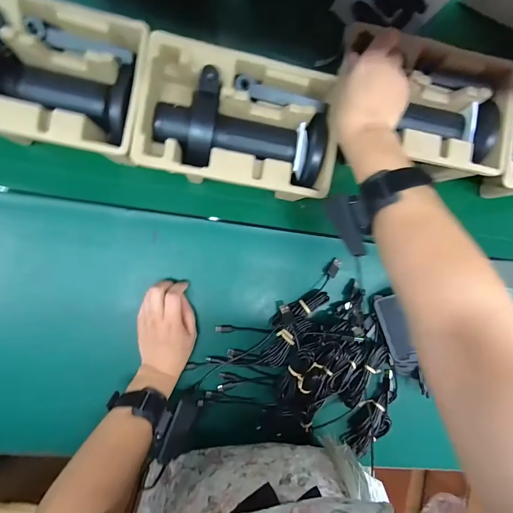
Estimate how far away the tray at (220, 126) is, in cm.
38.2
